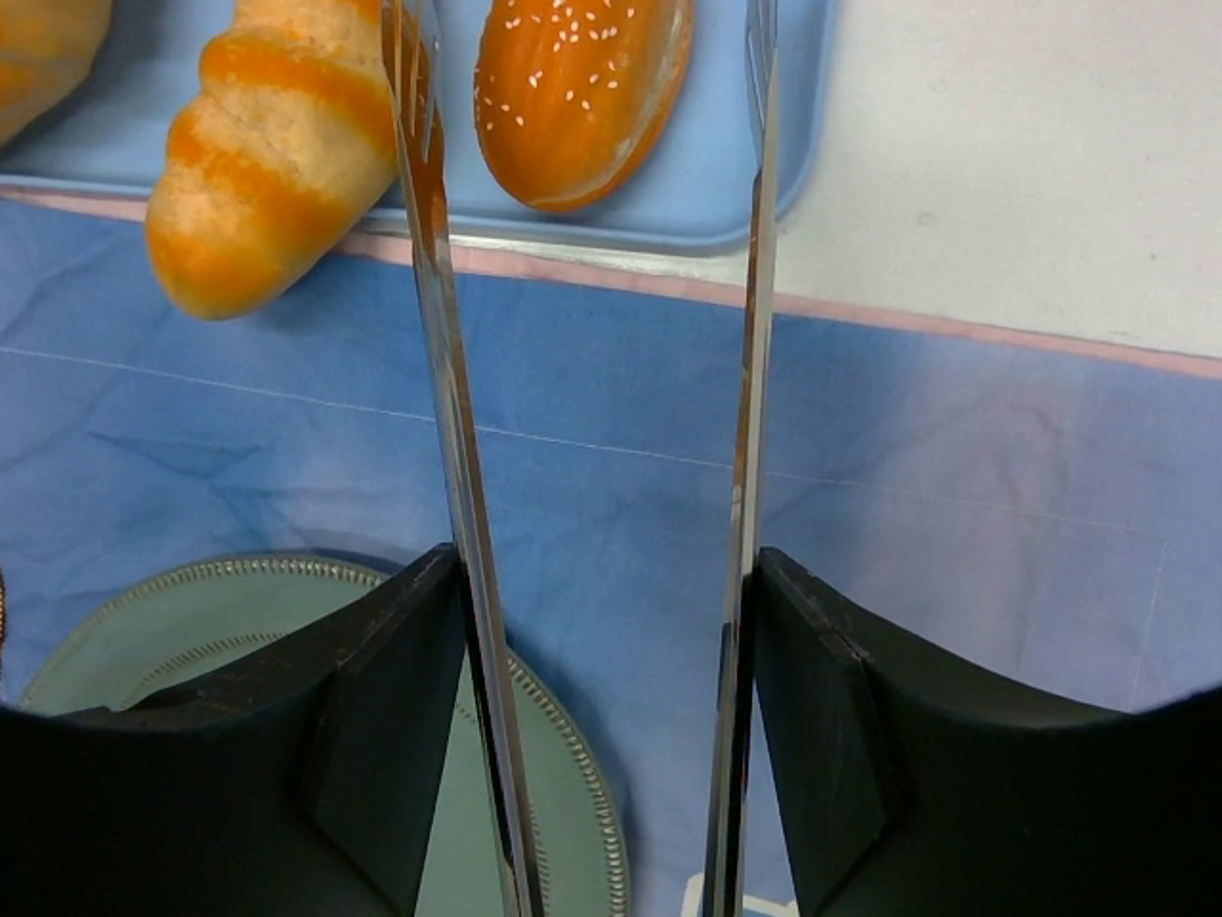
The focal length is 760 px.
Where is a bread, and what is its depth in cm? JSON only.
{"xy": [583, 96], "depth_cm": 18.8}
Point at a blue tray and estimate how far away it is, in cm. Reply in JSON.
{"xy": [718, 176], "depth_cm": 22.6}
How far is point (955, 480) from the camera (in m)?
0.228
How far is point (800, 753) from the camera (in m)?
0.105
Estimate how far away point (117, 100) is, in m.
0.240
